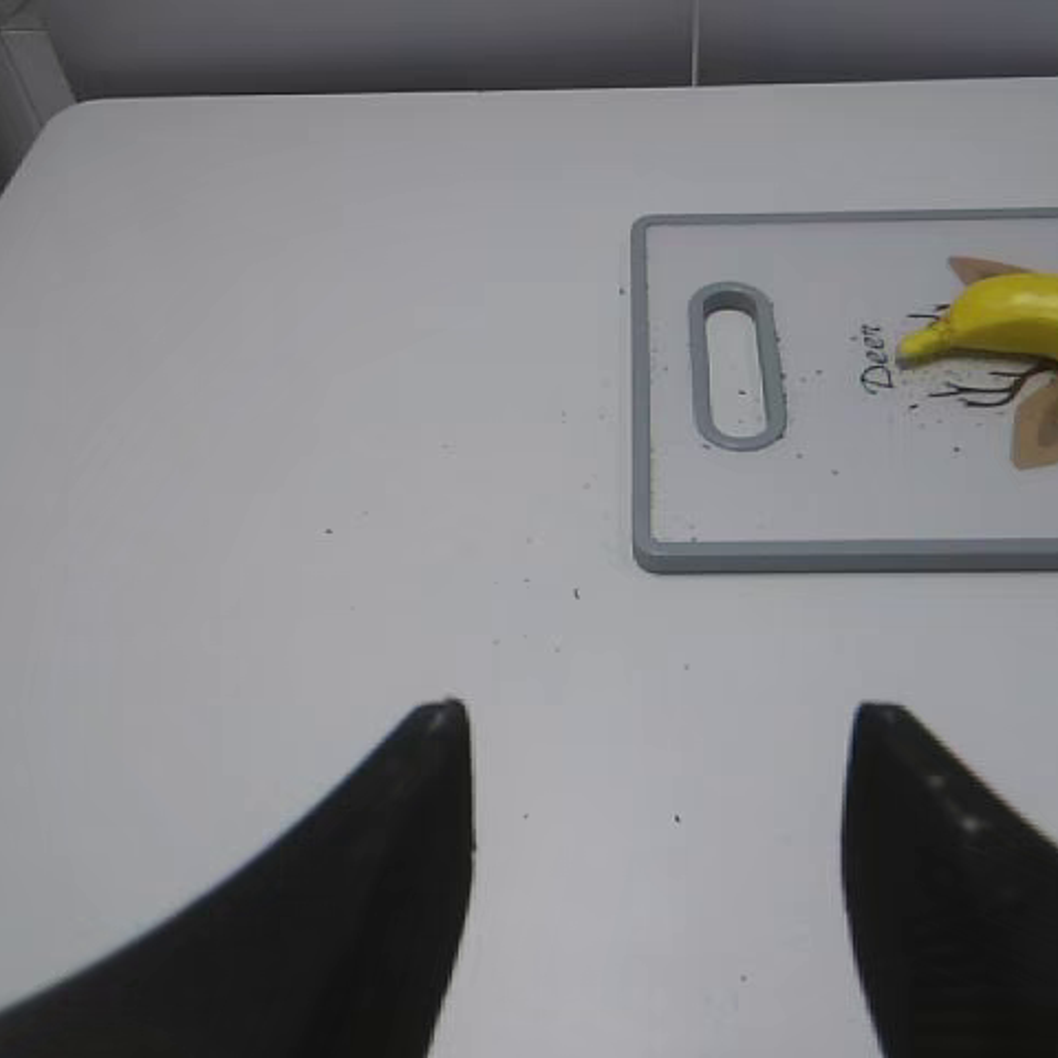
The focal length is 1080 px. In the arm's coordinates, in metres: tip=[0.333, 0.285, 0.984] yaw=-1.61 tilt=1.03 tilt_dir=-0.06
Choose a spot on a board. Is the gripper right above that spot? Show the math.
Board: at (812, 499)
Where the gripper would land: below the picture
Offset right in the picture ≈ 0.074 m
Offset up in the picture ≈ 0.225 m
Picture right, in the arm's axes = (cos(yaw), sin(yaw)) = (cos(-1.61), sin(-1.61)) = (-0.039, -0.999)
Picture up, in the arm's axes = (-sin(yaw), cos(yaw)) = (0.999, -0.039)
Move = offset right × picture right + offset up × picture up = 0.074 × (-0.039, -0.999) + 0.225 × (0.999, -0.039) = (0.222, -0.083) m
Target = tip + move = (0.333, 0.285) + (0.222, -0.083) = (0.555, 0.202) m
Distance to move = √(0.222² + (-0.083)²) = 0.237 m
Lined up (within 0.02 m)? 0.237 ≥ 0.02, so no
